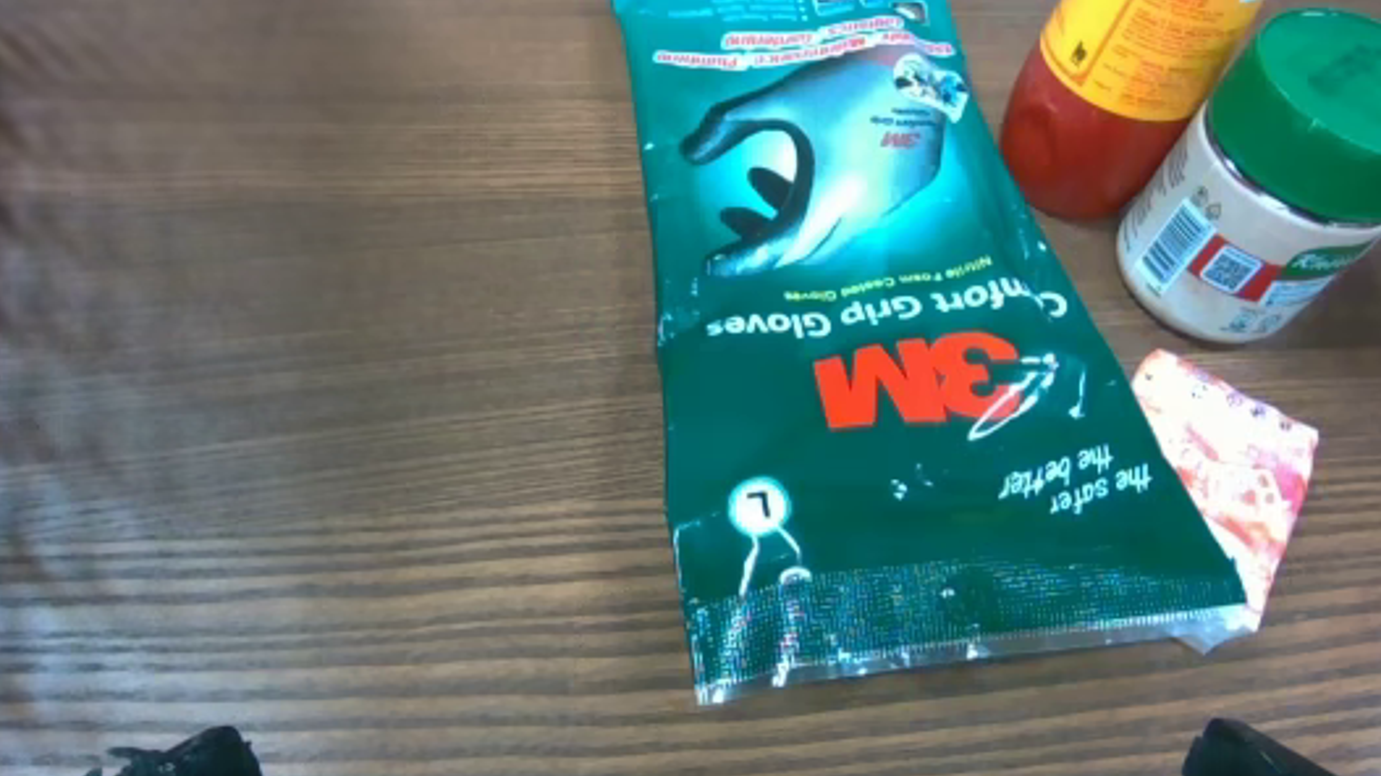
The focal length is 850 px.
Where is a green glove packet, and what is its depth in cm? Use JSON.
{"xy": [931, 512], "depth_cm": 22.0}
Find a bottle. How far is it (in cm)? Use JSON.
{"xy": [1337, 124], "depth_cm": 23.0}
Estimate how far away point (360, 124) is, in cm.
30.2
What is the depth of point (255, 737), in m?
0.20
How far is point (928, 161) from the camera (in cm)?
28.9
